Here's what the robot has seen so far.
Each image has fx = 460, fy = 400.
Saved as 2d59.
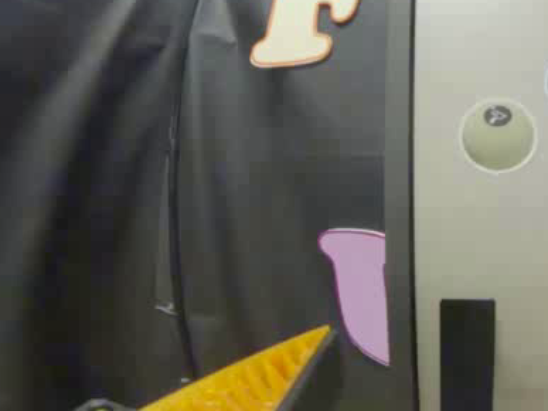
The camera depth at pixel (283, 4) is 84.5 cm.
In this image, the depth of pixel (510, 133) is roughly 22.9 cm.
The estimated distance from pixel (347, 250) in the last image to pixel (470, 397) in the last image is 53.7 cm.
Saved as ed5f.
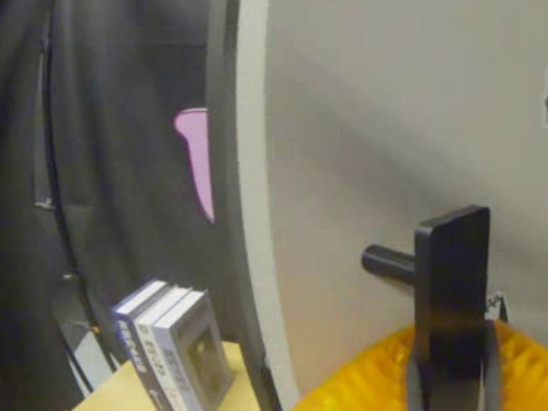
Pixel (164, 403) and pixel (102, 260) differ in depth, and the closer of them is pixel (164, 403).
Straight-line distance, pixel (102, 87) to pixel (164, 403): 68.9 cm.
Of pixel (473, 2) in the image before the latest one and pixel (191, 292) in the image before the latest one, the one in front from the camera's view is pixel (473, 2) in the image before the latest one.
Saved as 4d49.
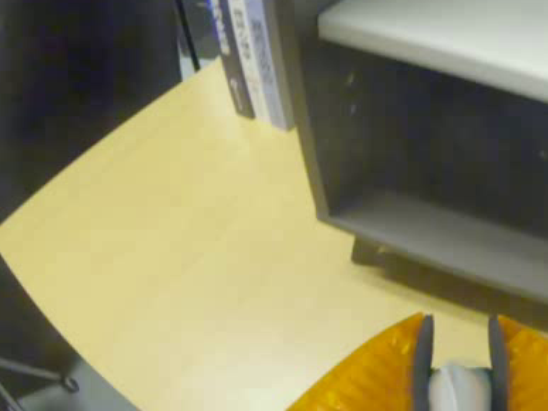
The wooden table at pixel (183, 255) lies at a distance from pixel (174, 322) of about 9.3 cm.
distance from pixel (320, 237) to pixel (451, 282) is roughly 15.5 cm
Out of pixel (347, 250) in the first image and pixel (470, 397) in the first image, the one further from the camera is pixel (347, 250) in the first image.
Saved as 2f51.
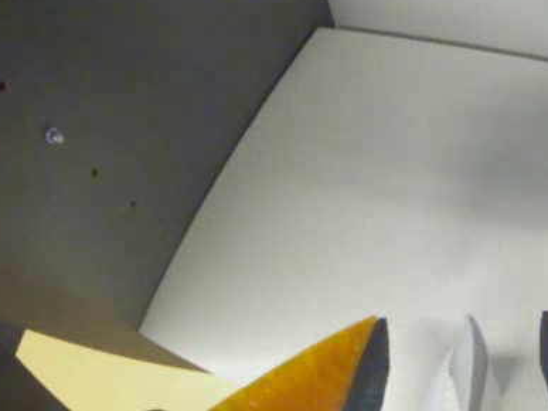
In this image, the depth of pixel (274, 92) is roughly 28.3 cm.
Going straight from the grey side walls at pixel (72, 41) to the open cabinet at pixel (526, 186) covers 21.5 cm.
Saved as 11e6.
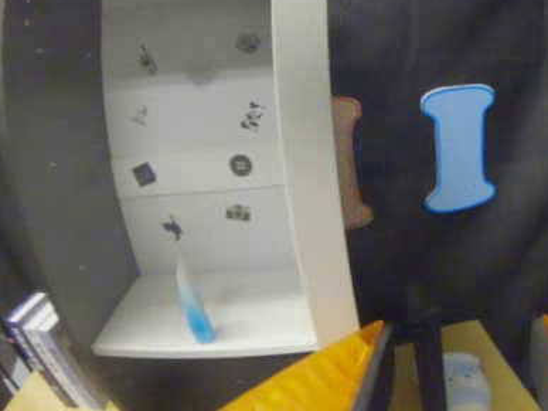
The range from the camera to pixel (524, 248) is 98.4 cm.
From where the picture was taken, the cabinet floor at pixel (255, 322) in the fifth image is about 64.2 cm away.
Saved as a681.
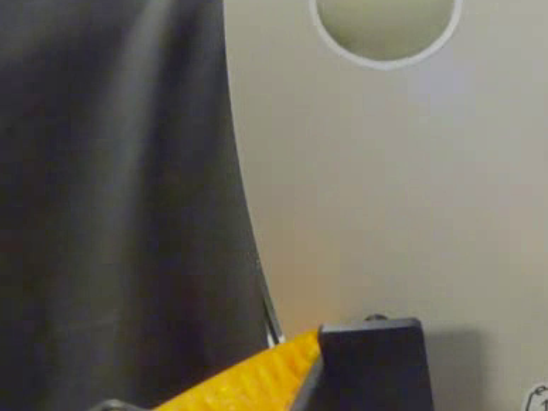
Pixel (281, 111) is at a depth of 12.1 cm.
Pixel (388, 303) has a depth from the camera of 12.7 cm.
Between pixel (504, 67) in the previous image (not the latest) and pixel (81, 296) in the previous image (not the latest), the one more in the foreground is pixel (81, 296) in the previous image (not the latest).
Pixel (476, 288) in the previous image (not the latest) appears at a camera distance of 103.0 cm.
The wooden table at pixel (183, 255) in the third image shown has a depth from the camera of 54.7 cm.
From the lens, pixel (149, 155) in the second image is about 92.8 cm away.
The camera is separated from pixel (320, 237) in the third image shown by 52.2 cm.
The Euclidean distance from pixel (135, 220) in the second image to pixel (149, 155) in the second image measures 16.5 cm.
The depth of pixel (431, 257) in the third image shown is 33.8 cm.
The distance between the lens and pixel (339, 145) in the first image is 78.0 cm.
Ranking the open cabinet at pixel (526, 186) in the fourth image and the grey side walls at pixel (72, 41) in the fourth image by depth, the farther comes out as the open cabinet.
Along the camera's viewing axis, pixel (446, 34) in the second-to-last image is 82.5 cm out.
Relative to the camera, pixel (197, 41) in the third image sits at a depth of 104.1 cm.
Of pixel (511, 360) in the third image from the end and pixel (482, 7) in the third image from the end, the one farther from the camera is pixel (482, 7) in the third image from the end.
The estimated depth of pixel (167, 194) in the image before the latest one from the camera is 79.5 cm.
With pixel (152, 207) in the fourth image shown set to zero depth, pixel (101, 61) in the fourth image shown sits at -5.3 cm.
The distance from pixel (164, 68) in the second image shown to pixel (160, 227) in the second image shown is 35.9 cm.
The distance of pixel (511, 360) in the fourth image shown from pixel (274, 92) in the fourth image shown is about 21.7 cm.
